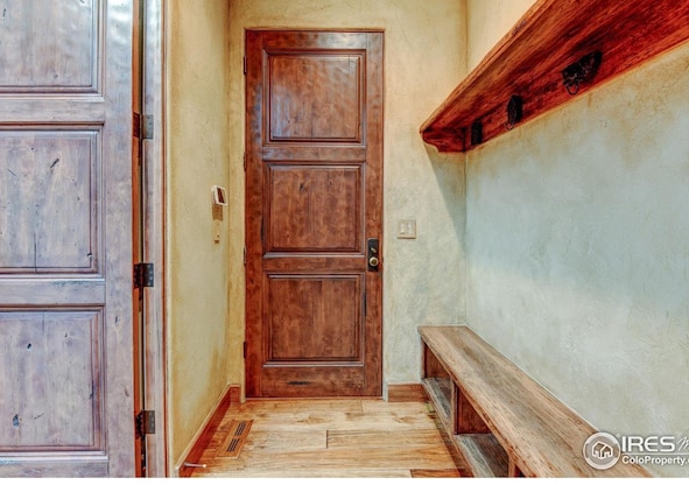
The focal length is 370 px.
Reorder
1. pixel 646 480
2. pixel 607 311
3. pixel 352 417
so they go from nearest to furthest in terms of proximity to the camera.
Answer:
pixel 646 480, pixel 607 311, pixel 352 417

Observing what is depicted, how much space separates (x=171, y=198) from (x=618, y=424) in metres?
1.85

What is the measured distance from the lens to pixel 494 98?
1.75 metres

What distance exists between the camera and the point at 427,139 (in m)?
2.49

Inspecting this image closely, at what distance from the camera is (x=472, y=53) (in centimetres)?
244

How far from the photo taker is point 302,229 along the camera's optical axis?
8.39 feet

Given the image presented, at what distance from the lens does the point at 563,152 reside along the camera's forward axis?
139 cm

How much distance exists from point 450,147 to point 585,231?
1.41 m

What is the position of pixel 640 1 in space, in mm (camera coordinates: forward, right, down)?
(912, 739, -601)

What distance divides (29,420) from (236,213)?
1.46 m

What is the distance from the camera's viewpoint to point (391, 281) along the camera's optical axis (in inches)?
101

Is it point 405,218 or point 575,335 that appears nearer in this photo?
point 575,335

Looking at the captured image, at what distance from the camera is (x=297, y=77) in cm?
254

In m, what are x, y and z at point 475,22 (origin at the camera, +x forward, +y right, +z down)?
(2.39, 0.84, -1.42)

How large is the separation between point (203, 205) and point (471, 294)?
1.75 metres

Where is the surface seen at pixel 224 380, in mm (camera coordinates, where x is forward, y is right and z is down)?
(2483, -792, 913)

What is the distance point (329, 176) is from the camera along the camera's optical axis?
255cm

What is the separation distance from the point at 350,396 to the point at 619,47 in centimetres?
235

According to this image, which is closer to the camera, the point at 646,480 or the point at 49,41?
the point at 646,480

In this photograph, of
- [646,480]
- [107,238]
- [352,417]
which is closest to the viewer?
[646,480]

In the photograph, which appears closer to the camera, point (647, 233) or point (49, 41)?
point (647, 233)

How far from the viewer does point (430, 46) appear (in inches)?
99.8

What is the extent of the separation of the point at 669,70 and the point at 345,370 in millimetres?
2263
